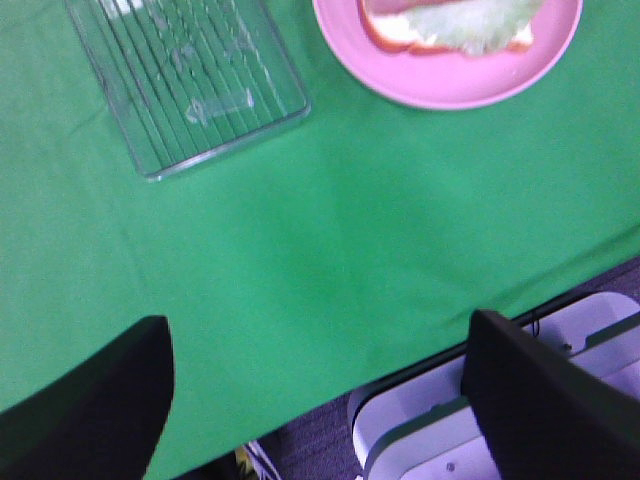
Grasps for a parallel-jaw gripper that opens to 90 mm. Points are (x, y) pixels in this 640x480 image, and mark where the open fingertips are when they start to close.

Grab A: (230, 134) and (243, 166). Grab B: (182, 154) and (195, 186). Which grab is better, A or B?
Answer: B

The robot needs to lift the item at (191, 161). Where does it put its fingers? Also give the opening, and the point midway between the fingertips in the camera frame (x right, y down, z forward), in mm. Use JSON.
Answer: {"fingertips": [[198, 147], [211, 179]], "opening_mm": 28, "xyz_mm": [-88, -43, 386]}

